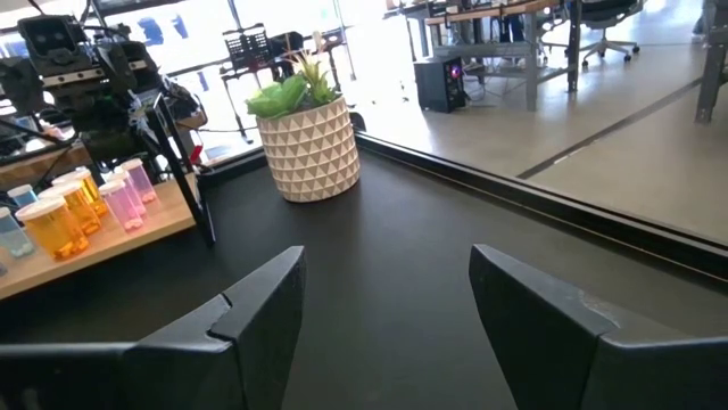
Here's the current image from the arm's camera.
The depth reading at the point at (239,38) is 3.33 meters.
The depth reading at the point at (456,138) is 2.80 meters.
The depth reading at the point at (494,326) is 0.09 meters.
